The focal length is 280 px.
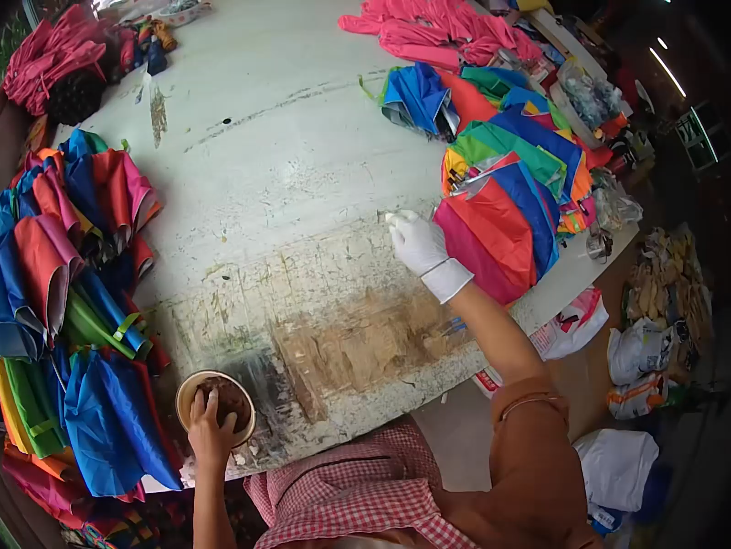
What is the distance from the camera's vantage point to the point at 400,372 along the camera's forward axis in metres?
0.543

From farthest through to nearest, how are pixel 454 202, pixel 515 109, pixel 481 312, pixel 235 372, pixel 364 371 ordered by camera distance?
pixel 515 109 > pixel 454 202 > pixel 364 371 > pixel 235 372 > pixel 481 312

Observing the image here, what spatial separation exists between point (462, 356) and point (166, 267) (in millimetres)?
663

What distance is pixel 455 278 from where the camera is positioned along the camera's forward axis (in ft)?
1.312

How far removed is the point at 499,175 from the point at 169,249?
2.390 ft

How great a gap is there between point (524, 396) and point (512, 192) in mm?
443

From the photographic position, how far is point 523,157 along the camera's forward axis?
55.6 centimetres

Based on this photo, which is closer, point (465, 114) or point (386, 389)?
point (386, 389)

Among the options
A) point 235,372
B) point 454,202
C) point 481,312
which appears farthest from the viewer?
point 454,202

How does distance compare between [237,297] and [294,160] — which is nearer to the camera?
[237,297]

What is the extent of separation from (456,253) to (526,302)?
258 millimetres

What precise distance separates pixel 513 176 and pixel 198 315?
730 mm

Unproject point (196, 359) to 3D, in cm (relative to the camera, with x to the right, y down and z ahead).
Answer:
(-32.6, 16.5, 45.5)

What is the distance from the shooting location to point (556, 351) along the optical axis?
48.32 inches

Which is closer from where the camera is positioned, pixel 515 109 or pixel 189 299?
pixel 189 299

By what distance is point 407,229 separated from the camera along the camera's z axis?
1.384ft

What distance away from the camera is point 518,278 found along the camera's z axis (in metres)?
0.574

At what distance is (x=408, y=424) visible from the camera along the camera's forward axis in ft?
1.888

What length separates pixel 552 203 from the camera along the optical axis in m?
0.572

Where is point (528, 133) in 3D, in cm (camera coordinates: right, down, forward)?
(43.3, -37.2, 58.1)

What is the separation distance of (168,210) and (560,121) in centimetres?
127.7

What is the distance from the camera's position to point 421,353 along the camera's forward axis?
562mm

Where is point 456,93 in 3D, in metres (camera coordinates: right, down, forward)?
(0.269, -0.521, 0.657)
